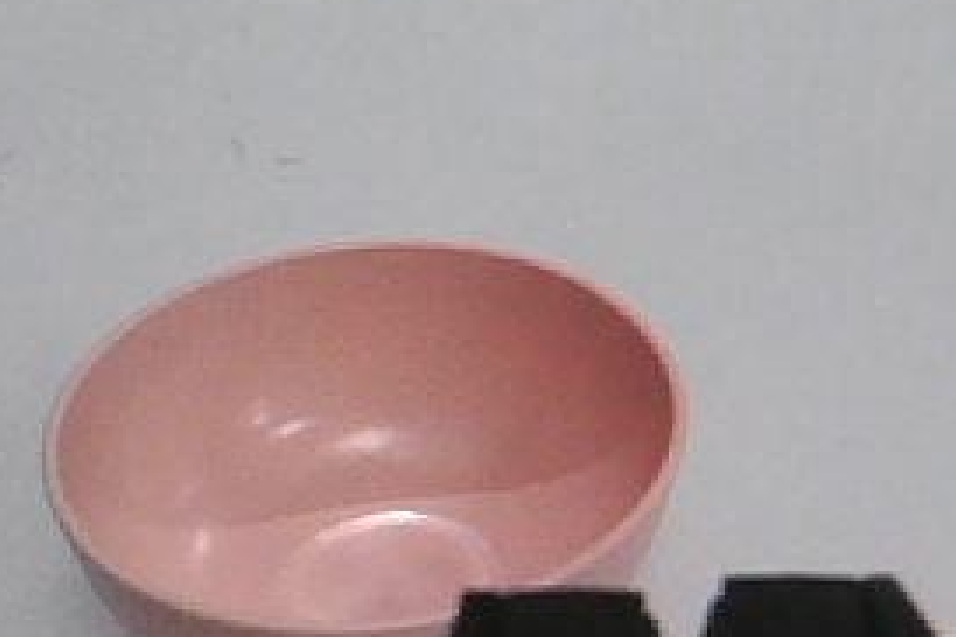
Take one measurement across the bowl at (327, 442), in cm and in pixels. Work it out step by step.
Actual span ≈ 13.3 cm
Edges: (117, 611), (619, 303)
Span in pixels = √((619 − 117)² + (611 − 303)²) = 589 px
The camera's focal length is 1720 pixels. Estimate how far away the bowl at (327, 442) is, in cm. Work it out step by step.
Depth = focal length × actual span ÷ span in pixels = 1720 × 13.3 ÷ 589 = 38.8 cm
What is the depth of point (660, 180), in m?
0.572
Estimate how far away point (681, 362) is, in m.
0.486
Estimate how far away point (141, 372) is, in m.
0.389
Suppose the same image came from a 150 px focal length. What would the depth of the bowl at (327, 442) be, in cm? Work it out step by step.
Depth = focal length × actual span ÷ span in pixels = 150 × 13.3 ÷ 589 = 3.4 cm
